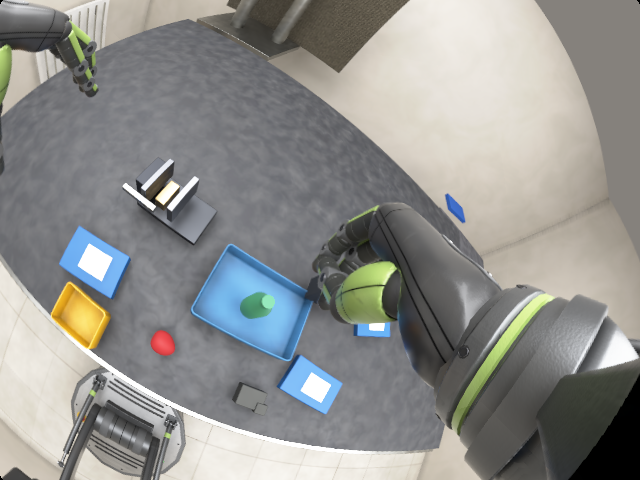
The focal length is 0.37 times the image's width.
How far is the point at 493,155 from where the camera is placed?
5.013 ft

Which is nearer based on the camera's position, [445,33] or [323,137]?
[323,137]

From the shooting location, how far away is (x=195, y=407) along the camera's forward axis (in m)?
0.337

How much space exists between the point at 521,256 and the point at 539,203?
613 millimetres

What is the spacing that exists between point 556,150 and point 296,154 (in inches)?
83.93

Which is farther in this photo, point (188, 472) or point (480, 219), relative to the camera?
point (480, 219)

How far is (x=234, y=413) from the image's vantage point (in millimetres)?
372

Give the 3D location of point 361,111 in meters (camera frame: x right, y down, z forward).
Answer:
(0.329, -1.019, 1.695)

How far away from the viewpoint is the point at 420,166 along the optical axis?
1.901 m

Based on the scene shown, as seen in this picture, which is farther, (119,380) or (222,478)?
(222,478)

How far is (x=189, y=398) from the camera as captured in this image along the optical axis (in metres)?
0.338

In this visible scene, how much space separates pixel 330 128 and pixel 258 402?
926 mm

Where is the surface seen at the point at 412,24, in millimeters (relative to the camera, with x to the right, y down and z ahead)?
(603, -1404, 1028)

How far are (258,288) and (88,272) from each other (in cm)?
36.4

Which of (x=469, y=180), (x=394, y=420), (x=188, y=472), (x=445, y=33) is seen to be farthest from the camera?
(x=469, y=180)

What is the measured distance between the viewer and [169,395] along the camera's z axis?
1.048 feet

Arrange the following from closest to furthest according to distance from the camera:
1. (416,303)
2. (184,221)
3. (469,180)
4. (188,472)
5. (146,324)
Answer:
(416,303)
(146,324)
(184,221)
(188,472)
(469,180)

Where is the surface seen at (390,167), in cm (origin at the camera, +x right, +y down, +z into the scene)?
(32.4, -33.3, 103.5)

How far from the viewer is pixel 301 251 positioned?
1.988 ft

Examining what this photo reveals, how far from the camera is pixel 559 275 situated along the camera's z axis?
4.657 ft

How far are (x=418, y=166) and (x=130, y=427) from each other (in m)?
2.485

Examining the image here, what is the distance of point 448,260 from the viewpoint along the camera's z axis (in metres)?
0.081

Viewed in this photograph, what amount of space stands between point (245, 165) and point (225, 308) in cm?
37.3
